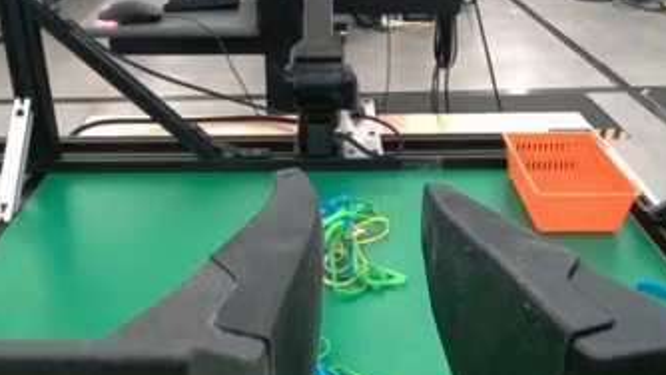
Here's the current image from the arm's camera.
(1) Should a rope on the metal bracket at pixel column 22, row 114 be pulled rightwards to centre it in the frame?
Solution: Yes.
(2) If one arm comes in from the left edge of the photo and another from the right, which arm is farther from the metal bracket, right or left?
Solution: Right.
